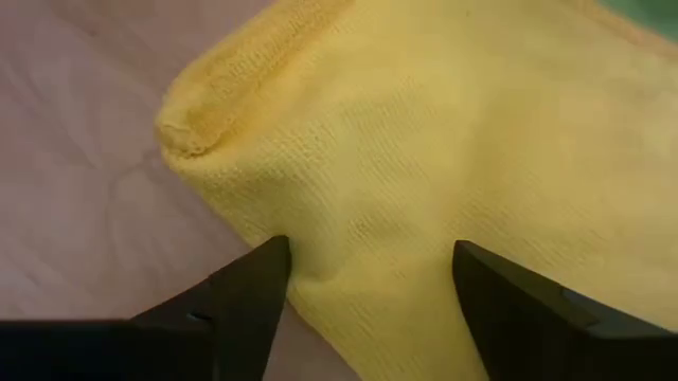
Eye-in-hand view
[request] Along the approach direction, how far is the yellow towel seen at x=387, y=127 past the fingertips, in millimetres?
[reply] 23 millimetres
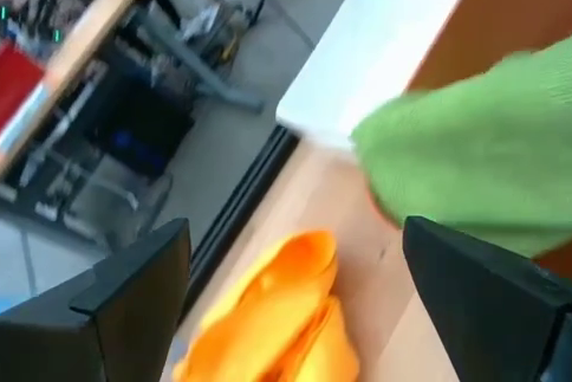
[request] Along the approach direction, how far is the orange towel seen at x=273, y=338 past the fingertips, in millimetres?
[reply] 146 millimetres
